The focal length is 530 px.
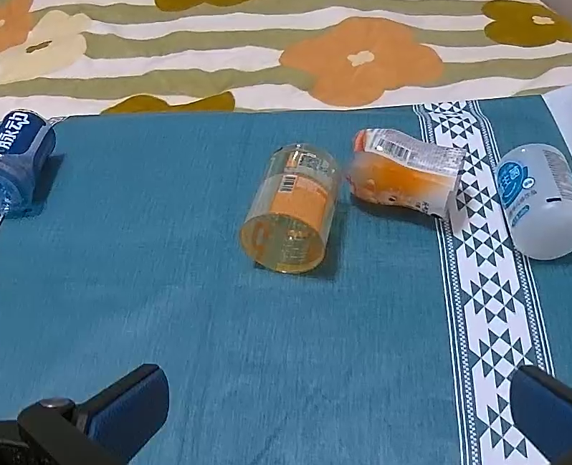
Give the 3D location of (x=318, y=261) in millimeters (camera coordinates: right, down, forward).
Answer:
(23, 21, 376)

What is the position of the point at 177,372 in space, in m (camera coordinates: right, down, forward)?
(-0.074, 0.094, 0.346)

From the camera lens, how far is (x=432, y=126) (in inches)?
19.43

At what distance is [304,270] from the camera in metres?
0.388

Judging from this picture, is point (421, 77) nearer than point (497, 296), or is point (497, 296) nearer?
point (497, 296)

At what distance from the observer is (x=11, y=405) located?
1.099ft

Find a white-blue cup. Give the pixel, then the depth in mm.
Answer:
(540, 201), 346 mm

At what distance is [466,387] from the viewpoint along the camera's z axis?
0.320 m

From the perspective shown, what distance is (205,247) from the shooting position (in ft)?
1.366

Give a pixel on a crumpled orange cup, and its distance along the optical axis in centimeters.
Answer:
(403, 176), 38.7 centimeters

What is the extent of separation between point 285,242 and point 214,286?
0.066 m

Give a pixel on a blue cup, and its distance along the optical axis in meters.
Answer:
(13, 160), 0.430 meters

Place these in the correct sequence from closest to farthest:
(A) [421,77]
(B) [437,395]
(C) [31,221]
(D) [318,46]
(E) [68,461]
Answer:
(E) [68,461] → (B) [437,395] → (C) [31,221] → (A) [421,77] → (D) [318,46]

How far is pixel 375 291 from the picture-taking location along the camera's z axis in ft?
1.234

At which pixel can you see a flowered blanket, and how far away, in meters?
(221, 25), 1.030 meters

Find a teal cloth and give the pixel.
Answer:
[199,319]

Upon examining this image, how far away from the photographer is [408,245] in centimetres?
40.0

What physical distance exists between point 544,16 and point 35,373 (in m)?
1.122

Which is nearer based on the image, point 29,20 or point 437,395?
point 437,395

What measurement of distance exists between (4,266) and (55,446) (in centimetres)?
40.6

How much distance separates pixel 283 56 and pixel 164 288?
26.24 inches

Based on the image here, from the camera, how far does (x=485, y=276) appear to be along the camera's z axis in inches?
14.75
